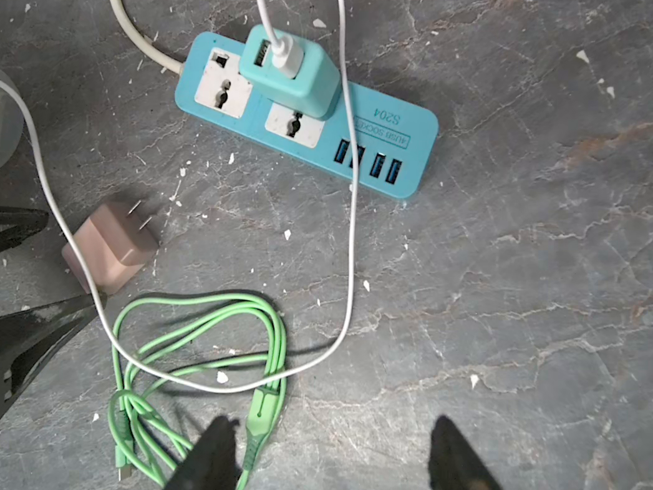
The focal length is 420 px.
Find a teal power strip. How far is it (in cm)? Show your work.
Pixel: (215, 95)
Opposite edges: (183, 71), (427, 159)
Size in the image = √((427 - 183)² + (159 - 71)²) = 259 px
Physical size ≈ 15.7 cm
Depth = focal length × physical size / size in the image = 420 × 15.7 / 259 = 25.5 cm
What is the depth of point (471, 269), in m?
0.25
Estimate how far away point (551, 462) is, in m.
0.24
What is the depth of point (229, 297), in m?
0.28
